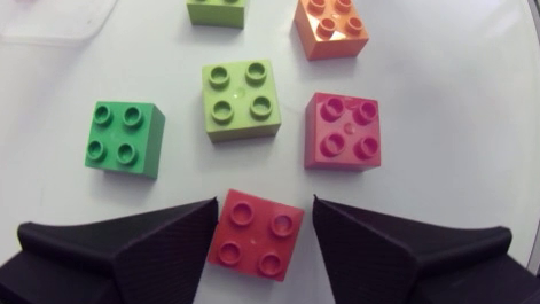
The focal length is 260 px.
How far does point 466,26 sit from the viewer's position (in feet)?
0.528

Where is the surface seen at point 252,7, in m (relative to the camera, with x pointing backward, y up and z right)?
(-0.139, 0.087, -0.010)

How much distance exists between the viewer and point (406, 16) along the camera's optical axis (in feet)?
0.498

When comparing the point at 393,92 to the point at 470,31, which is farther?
the point at 470,31

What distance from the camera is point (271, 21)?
13.8 cm

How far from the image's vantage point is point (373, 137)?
0.107 meters

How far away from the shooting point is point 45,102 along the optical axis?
0.379 ft

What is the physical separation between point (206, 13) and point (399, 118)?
122 mm

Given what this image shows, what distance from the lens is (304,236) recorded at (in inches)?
4.65

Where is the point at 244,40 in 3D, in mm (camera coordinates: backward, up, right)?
(-134, 61, -14)

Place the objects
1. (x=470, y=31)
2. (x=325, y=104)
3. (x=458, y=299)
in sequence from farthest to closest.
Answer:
(x=470, y=31) > (x=325, y=104) > (x=458, y=299)

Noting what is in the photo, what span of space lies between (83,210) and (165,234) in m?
0.085

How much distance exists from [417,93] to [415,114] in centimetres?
1.5

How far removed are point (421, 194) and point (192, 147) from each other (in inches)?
4.94

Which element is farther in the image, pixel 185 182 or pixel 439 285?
pixel 185 182

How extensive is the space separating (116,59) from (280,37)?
0.318ft

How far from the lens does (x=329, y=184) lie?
0.407 ft

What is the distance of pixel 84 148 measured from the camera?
114mm

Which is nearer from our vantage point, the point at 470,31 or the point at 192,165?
the point at 192,165

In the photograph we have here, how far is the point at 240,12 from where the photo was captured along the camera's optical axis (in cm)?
12.2

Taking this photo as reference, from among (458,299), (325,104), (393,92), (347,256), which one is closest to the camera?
(458,299)

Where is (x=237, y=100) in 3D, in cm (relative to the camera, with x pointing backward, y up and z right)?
(-10.8, 2.2, -1.4)

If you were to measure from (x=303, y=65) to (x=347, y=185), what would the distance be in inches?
2.64
